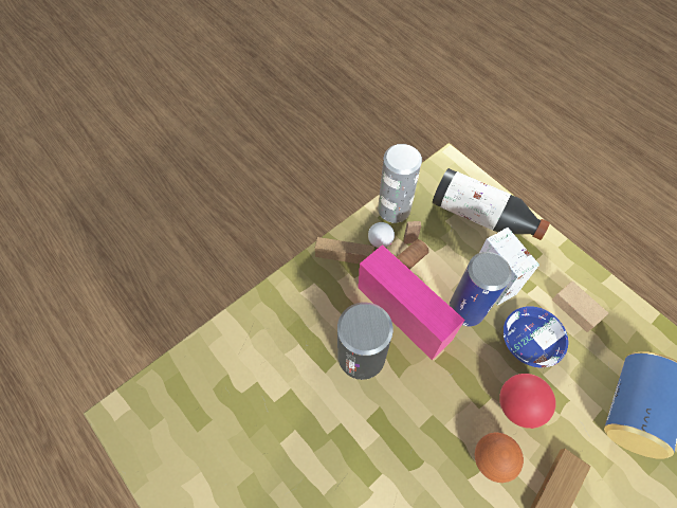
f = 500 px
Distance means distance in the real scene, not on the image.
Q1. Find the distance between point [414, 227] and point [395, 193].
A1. 0.058 metres

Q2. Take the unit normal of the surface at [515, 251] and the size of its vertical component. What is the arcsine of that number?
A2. 90°

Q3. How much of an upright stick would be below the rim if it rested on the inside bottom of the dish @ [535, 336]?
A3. 0.013 metres

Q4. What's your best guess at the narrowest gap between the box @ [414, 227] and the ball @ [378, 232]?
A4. 0.017 metres

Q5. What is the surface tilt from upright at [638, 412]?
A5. 56°

